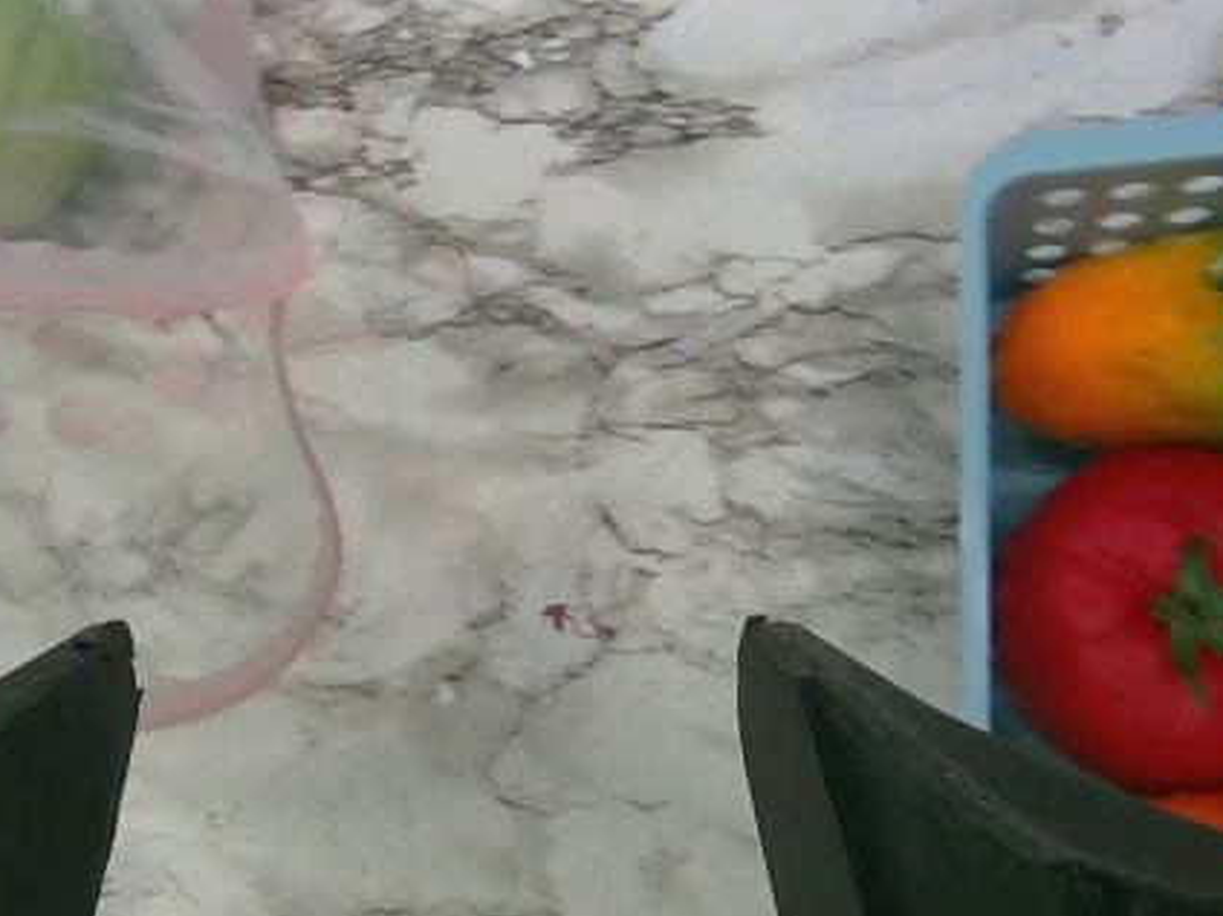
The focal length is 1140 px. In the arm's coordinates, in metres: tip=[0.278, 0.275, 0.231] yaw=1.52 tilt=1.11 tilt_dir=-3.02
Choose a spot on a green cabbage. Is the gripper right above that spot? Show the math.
Green cabbage: at (4, 53)
Spot straight below the gripper: (715, 707)
Gap right in the picture ≈ -0.271 m
Gap up in the picture ≈ 0.275 m
Picture right, in the arm's axes = (cos(yaw), sin(yaw)) = (cos(1.52), sin(1.52)) = (0.051, 0.999)
Picture up, in the arm's axes = (-sin(yaw), cos(yaw)) = (-0.999, 0.051)
Move = gap right * picture right + gap up * picture up = -0.271 * (0.051, 0.999) + 0.275 * (-0.999, 0.051) = (-0.289, -0.257) m
New position = tip + move = (0.278, 0.275) + (-0.289, -0.257) = (-0.011, 0.018) m
Length of the move = sqrt((-0.289)^2 + (-0.257)^2) = 0.387 m
Lined up (within 0.02 m)? 0.387 >= 0.02, so no
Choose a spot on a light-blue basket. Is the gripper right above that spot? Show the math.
Light-blue basket: at (1065, 195)
Spot straight below the gripper: (715, 707)
Gap right in the picture ≈ 0.102 m
Gap up in the picture ≈ 0.114 m
Picture right, in the arm's axes = (cos(yaw), sin(yaw)) = (cos(1.52), sin(1.52)) = (0.051, 0.999)
Picture up, in the arm's axes = (-sin(yaw), cos(yaw)) = (-0.999, 0.051)
Move = gap right * picture right + gap up * picture up = 0.102 * (0.051, 0.999) + 0.114 * (-0.999, 0.051) = (-0.109, 0.108) m
New position = tip + move = (0.278, 0.275) + (-0.109, 0.108) = (0.169, 0.383) m
Length of the move = sqrt((-0.109)^2 + 0.108^2) = 0.153 m
Lined up (within 0.02 m)? 0.153 >= 0.02, so no
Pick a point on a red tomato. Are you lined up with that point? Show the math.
Red tomato: at (1175, 602)
Spot straight below the gripper: (715, 707)
Gap right in the picture ≈ 0.114 m
Gap up in the picture ≈ 0.018 m
Picture right, in the arm's axes = (cos(yaw), sin(yaw)) = (cos(1.52), sin(1.52)) = (0.051, 0.999)
Picture up, in the arm's axes = (-sin(yaw), cos(yaw)) = (-0.999, 0.051)
Move = gap right * picture right + gap up * picture up = 0.114 * (0.051, 0.999) + 0.018 * (-0.999, 0.051) = (-0.012, 0.115) m
New position = tip + move = (0.278, 0.275) + (-0.012, 0.115) = (0.266, 0.390) m
Length of the move = sqrt((-0.012)^2 + 0.115^2) = 0.116 m
Lined up (within 0.02 m)? 0.116 >= 0.02, so no
